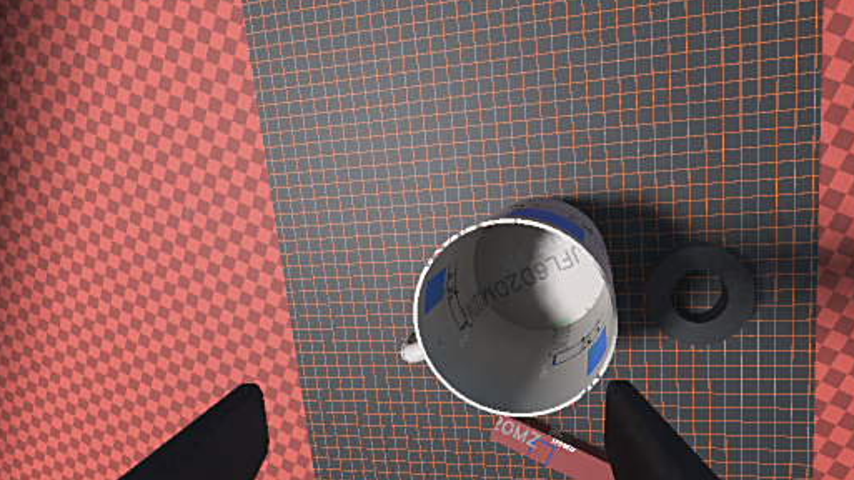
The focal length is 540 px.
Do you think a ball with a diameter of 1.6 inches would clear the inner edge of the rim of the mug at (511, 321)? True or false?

True

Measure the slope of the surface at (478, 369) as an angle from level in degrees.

90

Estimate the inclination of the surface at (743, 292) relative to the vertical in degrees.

90

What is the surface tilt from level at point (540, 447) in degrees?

0

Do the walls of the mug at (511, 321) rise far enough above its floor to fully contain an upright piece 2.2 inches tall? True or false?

True

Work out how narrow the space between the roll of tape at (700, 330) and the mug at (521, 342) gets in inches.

0.9

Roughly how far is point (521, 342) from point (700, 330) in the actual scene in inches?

4.1

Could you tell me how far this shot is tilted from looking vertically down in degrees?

20

